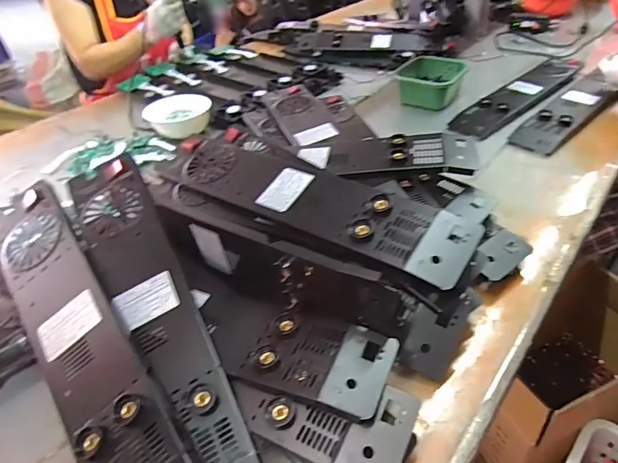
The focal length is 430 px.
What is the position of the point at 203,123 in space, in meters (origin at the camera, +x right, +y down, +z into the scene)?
(-0.242, -0.253, 1.071)

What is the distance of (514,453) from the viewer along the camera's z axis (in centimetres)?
83.9

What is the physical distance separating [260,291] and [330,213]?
133 mm

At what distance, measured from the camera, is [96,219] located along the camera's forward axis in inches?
24.02

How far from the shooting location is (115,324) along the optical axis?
49.9cm

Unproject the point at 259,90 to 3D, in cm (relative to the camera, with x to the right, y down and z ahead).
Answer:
(-12.1, -36.4, 116.6)

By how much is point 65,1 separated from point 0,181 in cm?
64.7

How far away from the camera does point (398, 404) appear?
0.407 meters

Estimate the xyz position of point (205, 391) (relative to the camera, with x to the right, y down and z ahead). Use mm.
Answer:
(-100, 161, 430)

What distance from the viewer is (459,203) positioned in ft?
2.058

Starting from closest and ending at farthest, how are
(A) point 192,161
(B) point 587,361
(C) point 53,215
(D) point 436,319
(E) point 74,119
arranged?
(D) point 436,319 < (C) point 53,215 < (A) point 192,161 < (B) point 587,361 < (E) point 74,119

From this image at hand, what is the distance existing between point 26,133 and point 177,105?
0.383m

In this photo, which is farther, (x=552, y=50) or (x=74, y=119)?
(x=552, y=50)

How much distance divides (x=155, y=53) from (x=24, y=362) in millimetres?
1114

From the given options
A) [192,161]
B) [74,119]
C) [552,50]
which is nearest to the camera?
[192,161]

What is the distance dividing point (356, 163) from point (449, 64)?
624mm

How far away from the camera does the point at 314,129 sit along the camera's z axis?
0.813 meters

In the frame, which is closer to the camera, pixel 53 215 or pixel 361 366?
pixel 361 366

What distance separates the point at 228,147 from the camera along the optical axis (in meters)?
0.705

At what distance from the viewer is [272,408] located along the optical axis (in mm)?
420

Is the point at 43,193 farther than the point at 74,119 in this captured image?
No

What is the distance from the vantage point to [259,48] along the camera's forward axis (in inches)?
58.66

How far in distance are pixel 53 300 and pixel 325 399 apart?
0.355 metres
